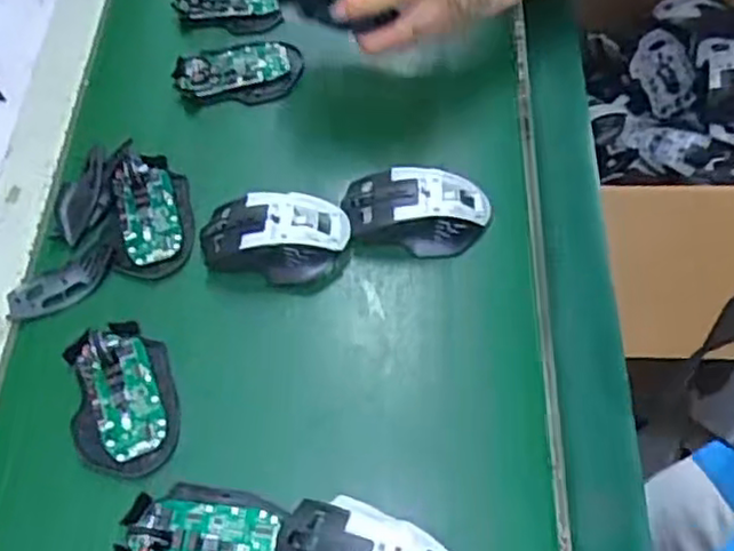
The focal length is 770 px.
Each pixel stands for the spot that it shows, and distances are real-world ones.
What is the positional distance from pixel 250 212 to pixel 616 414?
305 mm

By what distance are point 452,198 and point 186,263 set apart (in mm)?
215

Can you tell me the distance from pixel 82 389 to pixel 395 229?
0.844ft

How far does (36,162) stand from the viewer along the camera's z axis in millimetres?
668

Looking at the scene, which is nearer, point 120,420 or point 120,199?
point 120,420

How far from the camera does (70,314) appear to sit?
590 millimetres

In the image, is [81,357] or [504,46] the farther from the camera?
[504,46]

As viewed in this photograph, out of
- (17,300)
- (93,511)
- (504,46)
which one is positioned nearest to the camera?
(93,511)

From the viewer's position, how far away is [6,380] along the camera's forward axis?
56.6 cm

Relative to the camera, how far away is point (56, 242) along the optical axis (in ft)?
2.036

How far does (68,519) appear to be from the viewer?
1.681 feet

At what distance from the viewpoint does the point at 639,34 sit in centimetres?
101.5

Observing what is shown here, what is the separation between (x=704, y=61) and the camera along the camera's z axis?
3.142ft

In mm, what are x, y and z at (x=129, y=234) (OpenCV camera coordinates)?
(-191, -33, 618)

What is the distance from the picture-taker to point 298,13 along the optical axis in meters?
0.643

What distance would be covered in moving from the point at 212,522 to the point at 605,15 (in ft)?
2.533

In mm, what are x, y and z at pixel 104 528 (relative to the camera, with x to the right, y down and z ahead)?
(-175, 168, 510)

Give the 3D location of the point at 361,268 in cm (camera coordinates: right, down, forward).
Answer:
(-0.4, -0.6, 59.4)

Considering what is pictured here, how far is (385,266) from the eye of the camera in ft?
1.961

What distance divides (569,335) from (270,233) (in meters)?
0.233

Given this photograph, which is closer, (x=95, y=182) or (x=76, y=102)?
(x=95, y=182)

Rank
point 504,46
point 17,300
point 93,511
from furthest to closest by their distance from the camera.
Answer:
point 504,46, point 17,300, point 93,511

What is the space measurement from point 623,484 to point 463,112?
36.4 cm
